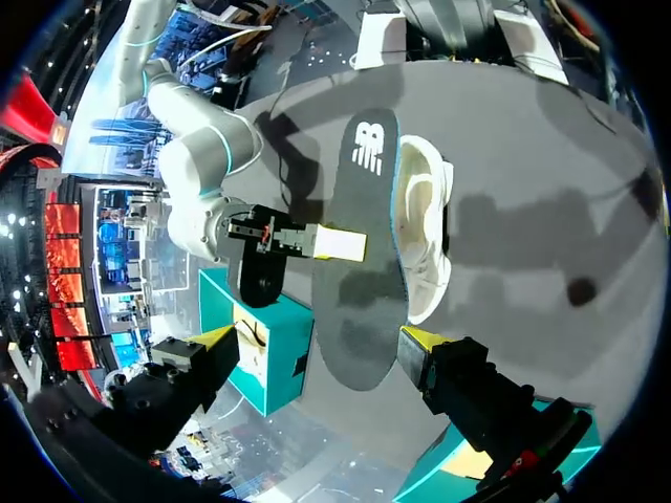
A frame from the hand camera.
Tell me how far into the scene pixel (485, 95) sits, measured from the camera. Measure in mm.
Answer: Looks like 256 mm.
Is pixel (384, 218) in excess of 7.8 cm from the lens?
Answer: yep
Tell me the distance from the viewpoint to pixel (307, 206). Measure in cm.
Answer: I'd estimate 52.0 cm.
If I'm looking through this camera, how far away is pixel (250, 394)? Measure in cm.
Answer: 49.4 cm, roughly.
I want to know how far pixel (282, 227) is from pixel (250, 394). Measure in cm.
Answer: Approximately 53.9 cm.
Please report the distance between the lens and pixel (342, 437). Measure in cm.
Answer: Somewhere near 46.5 cm.
